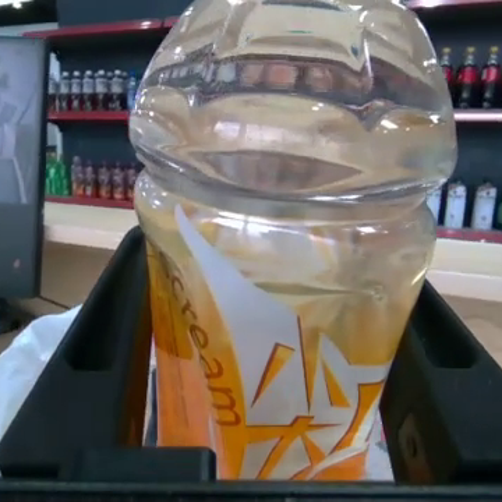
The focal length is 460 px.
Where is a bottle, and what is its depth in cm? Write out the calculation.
Position in the image: (485, 193)
Opposite edges: (481, 229), (488, 181)
Apparent size = √((488 − 481)² + (229 − 181)²) = 49 px
Actual size ≈ 17.4 cm
Depth = focal length × actual size ÷ apparent size = 460 × 17.4 ÷ 49 = 163.3 cm
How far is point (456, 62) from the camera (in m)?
1.59
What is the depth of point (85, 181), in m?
2.02
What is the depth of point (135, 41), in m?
1.90
